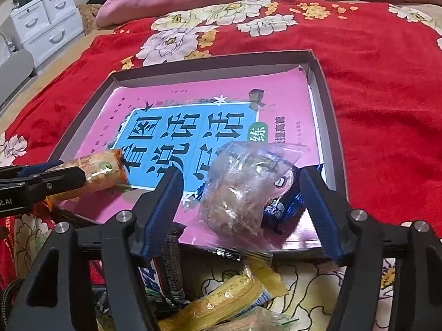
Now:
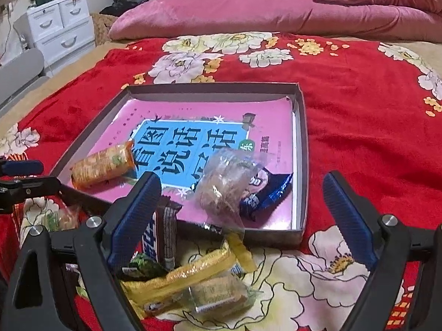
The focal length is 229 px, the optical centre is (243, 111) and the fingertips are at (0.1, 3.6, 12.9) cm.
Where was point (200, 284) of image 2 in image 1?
[220, 328]
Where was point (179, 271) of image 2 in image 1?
[191, 309]
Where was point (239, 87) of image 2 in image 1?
[240, 60]
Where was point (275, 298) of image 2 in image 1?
[313, 327]
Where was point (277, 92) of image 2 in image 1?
[287, 61]
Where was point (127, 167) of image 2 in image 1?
[117, 176]
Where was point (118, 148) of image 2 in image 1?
[105, 151]
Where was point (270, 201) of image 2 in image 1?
[298, 204]
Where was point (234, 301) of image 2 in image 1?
out of view
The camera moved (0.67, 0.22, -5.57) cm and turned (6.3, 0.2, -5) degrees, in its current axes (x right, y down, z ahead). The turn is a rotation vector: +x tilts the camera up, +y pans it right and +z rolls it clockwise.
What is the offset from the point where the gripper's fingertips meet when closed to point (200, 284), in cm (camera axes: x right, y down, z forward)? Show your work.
Match in image 1: (220, 328)
Lens distortion: too large to triangulate
Estimated depth ~ 12.2 cm
Right of the camera ~ -2.9 cm
Down from the camera ~ 11.9 cm
Offset = (right, down, depth) - fingertips = (-2.9, 11.9, 12.2) - (0.1, 3.6, 12.9) = (-3.0, 8.3, -0.7) cm
Is that point where the fingertips would close? no
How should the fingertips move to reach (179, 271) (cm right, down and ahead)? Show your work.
Match in image 1: (191, 309)
Lens distortion: too large to triangulate
Estimated depth ~ 13.5 cm
Right of the camera ~ -4.8 cm
Down from the camera ~ 12.0 cm
Offset = (right, down, depth) - fingertips = (-4.8, 12.0, 13.5) - (0.1, 3.6, 12.9) = (-4.9, 8.4, 0.6) cm
Is that point where the fingertips would close? no
